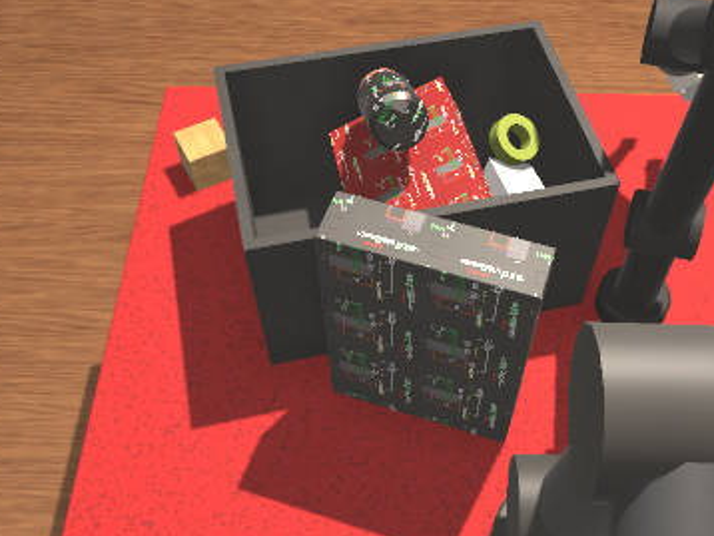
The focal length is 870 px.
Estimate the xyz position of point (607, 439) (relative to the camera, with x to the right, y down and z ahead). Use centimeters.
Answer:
(12.6, 8.6, 43.0)

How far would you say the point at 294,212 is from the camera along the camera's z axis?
3.735ft

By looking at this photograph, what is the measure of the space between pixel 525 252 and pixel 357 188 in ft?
0.985

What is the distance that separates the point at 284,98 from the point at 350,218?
1.015ft

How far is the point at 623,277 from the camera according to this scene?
0.976m

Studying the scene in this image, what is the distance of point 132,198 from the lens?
6.847 feet

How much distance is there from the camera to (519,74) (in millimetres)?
1064

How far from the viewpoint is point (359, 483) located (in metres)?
0.921

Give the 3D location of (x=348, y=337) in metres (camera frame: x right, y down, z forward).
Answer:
(-0.008, 0.070, 0.875)

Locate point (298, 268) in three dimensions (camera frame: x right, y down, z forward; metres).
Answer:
(-0.057, 0.000, 0.870)

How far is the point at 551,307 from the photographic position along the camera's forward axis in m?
1.036

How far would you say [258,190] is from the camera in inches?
44.84

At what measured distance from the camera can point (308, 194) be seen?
115.5 cm

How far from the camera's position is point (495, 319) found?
29.80 inches
